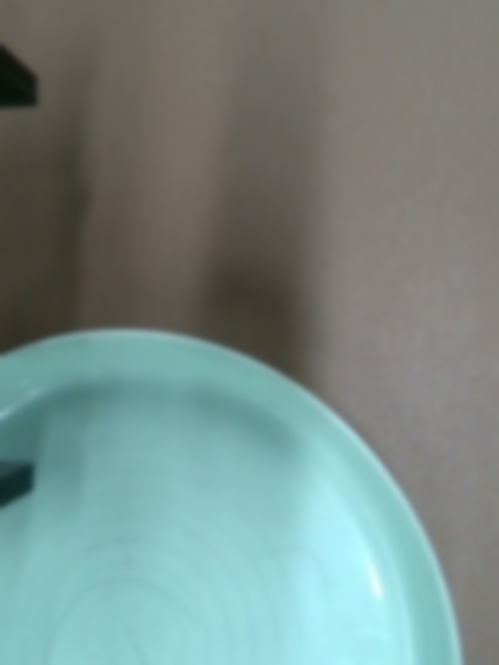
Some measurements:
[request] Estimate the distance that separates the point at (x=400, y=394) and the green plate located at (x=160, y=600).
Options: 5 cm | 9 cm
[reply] 9 cm
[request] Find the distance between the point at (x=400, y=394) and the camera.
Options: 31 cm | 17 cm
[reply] 17 cm
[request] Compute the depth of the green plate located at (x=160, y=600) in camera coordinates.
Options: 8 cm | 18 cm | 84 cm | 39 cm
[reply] 18 cm
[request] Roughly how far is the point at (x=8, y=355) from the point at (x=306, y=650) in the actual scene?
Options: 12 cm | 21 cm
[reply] 12 cm
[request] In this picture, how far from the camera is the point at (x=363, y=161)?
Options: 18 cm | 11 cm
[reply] 18 cm
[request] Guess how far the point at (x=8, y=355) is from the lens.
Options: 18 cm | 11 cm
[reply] 18 cm
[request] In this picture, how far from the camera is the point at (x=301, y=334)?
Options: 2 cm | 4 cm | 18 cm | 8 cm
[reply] 18 cm
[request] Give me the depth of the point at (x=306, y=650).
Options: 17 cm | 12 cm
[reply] 17 cm
